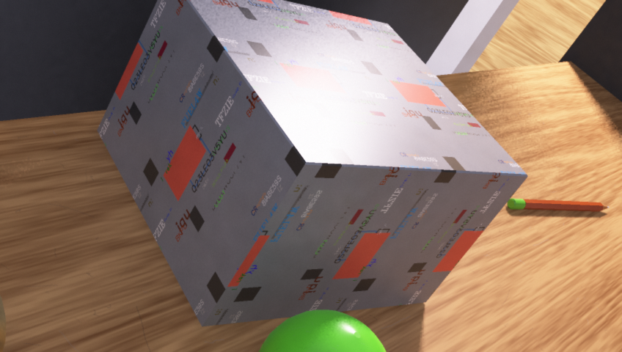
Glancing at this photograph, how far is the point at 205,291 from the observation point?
14.82 inches

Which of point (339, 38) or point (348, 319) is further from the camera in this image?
point (339, 38)

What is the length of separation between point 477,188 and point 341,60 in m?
0.09

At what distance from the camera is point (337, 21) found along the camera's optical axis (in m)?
0.47

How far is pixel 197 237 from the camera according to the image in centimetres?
38.2

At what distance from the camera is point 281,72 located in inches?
15.09

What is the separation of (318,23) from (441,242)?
132 mm

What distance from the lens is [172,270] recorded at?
396mm

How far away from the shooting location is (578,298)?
22.86 inches

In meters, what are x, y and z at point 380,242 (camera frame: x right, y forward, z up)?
(0.033, 0.406, -0.032)

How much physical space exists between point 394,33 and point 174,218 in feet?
0.61

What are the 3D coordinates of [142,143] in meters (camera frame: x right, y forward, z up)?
(-0.083, 0.419, 0.016)

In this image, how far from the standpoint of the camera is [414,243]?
424mm

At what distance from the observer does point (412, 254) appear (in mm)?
431

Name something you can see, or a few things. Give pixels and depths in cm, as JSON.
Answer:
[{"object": "pencil", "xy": [554, 205], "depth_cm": 66.9}]

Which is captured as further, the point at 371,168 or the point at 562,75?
the point at 562,75

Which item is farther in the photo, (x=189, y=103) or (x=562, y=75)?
(x=562, y=75)

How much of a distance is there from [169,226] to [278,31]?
10.9cm
